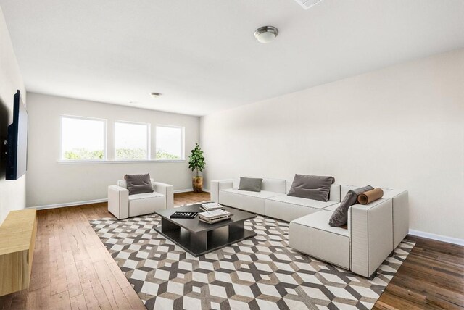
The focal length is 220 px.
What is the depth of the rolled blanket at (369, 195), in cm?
226.4
